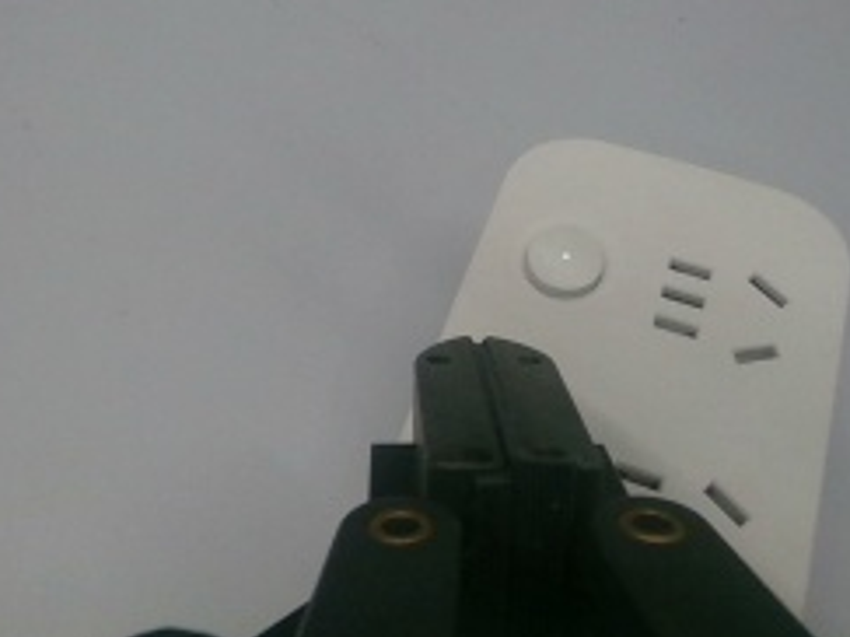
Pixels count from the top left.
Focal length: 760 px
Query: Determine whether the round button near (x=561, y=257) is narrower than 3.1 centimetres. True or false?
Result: true
